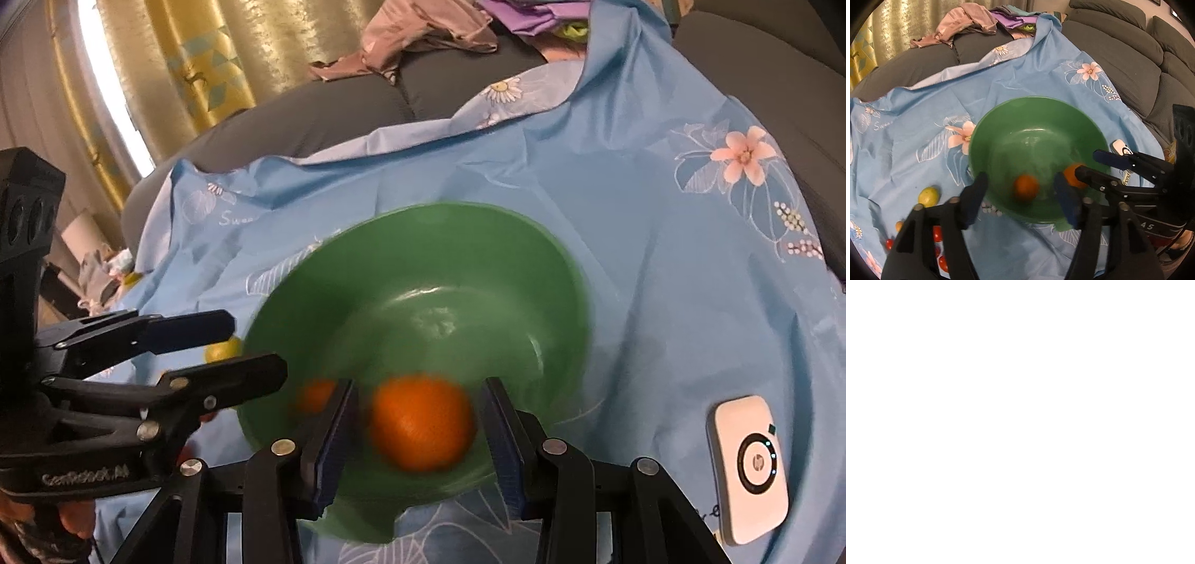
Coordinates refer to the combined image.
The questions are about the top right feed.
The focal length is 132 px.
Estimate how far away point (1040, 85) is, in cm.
44.2
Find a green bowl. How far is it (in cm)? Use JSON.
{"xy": [1037, 120], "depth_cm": 27.2}
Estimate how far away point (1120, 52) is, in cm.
41.4
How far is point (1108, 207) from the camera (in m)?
0.068
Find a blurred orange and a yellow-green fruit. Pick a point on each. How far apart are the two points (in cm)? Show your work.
Blurred orange: at (1026, 187), depth ≈ 18.0 cm
Yellow-green fruit: at (928, 195), depth ≈ 16.1 cm
Difference across the image ≈ 16.1 cm
Depth difference = 18.0 - 16.1 = 1.9 cm
Distance = sqrt(difference across the image^2 + depth difference^2) = sqrt(16.1^2 + 1.9^2) = 16.2 cm
